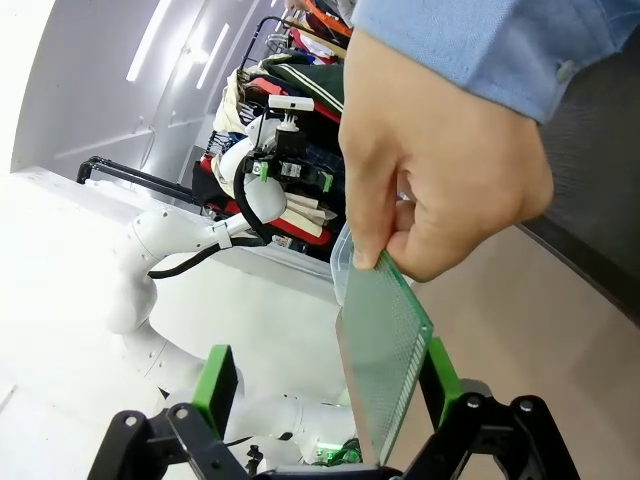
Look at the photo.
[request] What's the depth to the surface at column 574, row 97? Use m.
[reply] around 0.349 m
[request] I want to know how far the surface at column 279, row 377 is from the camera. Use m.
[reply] around 2.128 m
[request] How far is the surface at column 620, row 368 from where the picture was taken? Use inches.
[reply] around 8.3 in
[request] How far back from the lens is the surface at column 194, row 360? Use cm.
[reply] around 79.1 cm
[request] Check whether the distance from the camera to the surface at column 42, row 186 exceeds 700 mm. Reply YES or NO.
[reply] YES
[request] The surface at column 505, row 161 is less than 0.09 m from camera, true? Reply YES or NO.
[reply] NO
